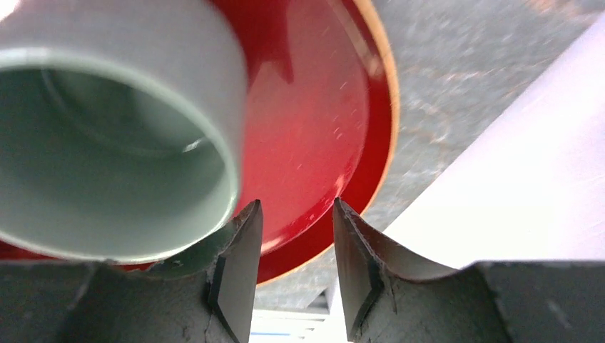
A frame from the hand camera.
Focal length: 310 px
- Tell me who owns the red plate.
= Can't tell from the photo.
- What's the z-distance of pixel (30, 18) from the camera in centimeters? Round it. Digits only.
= 8
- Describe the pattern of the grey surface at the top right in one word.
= Mottled
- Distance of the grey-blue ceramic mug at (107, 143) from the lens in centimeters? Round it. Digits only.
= 17
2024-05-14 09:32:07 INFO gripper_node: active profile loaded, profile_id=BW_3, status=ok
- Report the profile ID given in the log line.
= The profile ID is BW_3.
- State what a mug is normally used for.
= Holding drinks
